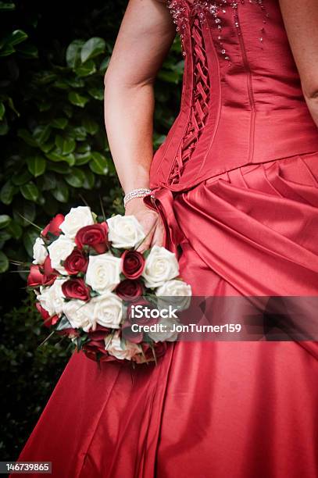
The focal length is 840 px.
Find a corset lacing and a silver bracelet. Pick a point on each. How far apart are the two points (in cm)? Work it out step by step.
Corset lacing: at (196, 104), depth ~ 171.2 cm
Silver bracelet: at (136, 194), depth ~ 175.8 cm
Difference across the image ~ 22.0 cm
Depth difference = 175.8 - 171.2 = 4.6 cm
Distance = sqrt(difference across the image**2 + depth difference**2) = sqrt(22.0**2 + 4.6**2) = 22.5 cm
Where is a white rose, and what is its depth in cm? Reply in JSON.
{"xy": [103, 272], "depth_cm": 146.1}
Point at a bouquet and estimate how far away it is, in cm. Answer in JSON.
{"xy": [105, 286], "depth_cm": 145.5}
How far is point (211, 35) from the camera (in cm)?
160.9
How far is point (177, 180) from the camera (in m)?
1.66
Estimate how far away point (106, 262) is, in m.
1.47
